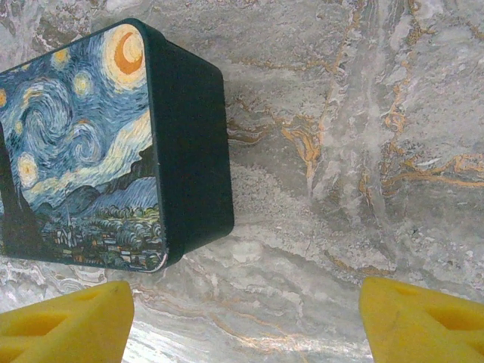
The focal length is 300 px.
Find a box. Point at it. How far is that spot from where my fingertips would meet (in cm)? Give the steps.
Where the fingertips would meet: pixel (246, 293), depth ≈ 9.3 cm
Box: pixel (99, 144), depth ≈ 16.0 cm
Forward = object depth − fingertip depth = 16.0 − 9.3 = 6.7 cm
Right of the fingertips ≈ -7.9 cm
Down from the fingertips ≈ -5.6 cm
Total distance = √(forward² + right² + down²) = √(6.7² + (-7.9)² + (-5.6)²) = 11.8 cm
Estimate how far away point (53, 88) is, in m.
0.174
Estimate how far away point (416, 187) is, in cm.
15.9
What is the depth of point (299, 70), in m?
0.183
